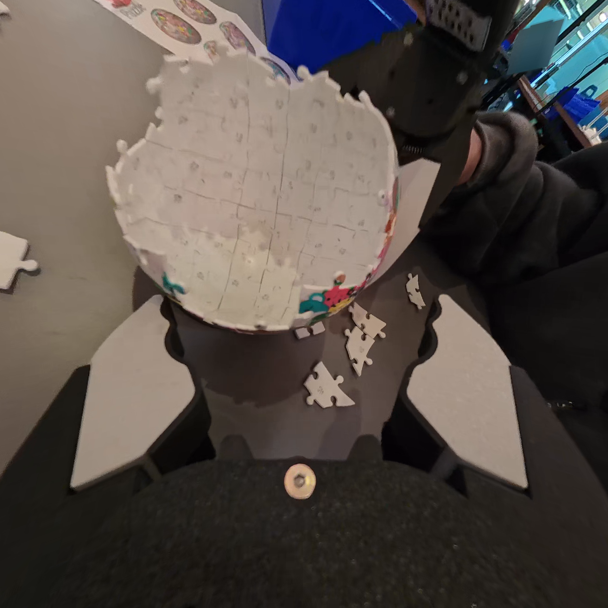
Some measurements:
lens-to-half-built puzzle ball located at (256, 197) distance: 148 millimetres
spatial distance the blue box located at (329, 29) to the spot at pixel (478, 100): 291 millimetres
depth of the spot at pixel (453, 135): 156 millimetres
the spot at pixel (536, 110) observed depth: 2171 millimetres
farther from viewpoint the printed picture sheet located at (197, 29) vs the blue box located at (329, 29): The blue box
